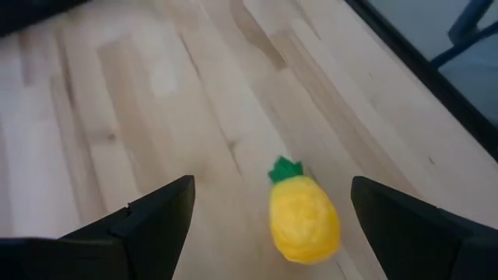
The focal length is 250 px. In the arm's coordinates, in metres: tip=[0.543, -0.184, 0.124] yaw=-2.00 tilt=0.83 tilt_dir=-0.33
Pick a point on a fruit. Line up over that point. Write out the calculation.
Fruit: pixel (306, 220)
Where the gripper would land: (278, 214)
Gap right in the picture ≈ 0.018 m
Gap up in the picture ≈ -0.005 m
Picture right, in the arm's axes = (cos(yaw), sin(yaw)) = (cos(-2.00), sin(-2.00)) = (-0.416, -0.909)
Picture up, in the arm's axes = (-sin(yaw), cos(yaw)) = (0.909, -0.416)
Move = gap right · picture right + gap up · picture up = 0.018 · (-0.416, -0.909) + (-0.005) · (0.909, -0.416) = (-0.012, -0.014) m
Goal = tip + move = (0.543, -0.184) + (-0.012, -0.014) = (0.531, -0.198) m
Length of the move = √((-0.012)² + (-0.014)²) = 0.018 m
Already lined up (within 0.02 m)? 0.018 < 0.02, so yes
